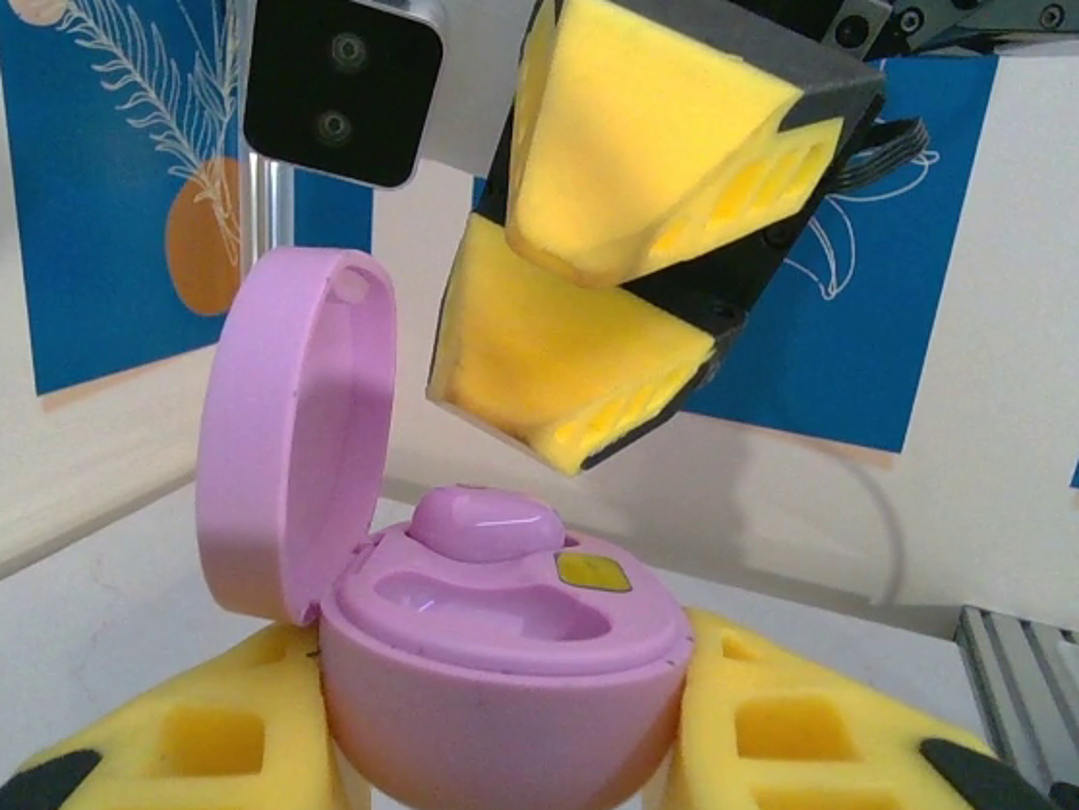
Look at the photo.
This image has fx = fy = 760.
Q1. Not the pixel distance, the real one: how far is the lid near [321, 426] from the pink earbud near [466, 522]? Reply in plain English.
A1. Taking depth into account, the lid near [321, 426] and the pink earbud near [466, 522] are 0.9 inches apart.

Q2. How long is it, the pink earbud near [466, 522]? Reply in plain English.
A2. The length of the pink earbud near [466, 522] is about 0.8 inches.

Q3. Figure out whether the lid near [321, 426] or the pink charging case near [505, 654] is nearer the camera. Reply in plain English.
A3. Of the lid near [321, 426] and the pink charging case near [505, 654], the one nearer the lens is the pink charging case.

